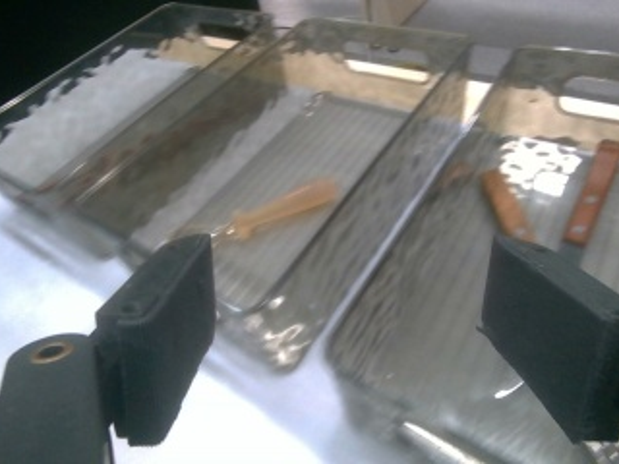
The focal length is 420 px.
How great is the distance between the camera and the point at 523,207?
0.958 ft

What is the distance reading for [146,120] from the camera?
31.3 centimetres

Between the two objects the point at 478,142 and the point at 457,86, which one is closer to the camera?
the point at 478,142

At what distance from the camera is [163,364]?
6.8 centimetres

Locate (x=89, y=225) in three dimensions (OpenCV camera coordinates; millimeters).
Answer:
(-129, -4, 246)

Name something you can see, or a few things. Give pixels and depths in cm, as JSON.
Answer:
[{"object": "handles", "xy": [590, 203], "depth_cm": 27.0}]

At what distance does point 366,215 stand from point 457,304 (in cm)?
7.7

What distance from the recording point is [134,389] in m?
0.066

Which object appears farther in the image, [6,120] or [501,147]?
[6,120]

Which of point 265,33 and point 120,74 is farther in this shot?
point 120,74

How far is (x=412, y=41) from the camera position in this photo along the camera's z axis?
33.4cm

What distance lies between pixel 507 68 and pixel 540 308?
0.255m

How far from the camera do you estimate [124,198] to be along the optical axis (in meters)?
0.304

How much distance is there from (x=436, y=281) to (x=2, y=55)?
59.9 cm

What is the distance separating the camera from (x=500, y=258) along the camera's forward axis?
0.301 feet

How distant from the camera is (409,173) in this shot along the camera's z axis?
285 millimetres

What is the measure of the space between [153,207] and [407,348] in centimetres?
21.2

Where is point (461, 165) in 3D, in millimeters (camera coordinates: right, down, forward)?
(91, -40, 252)
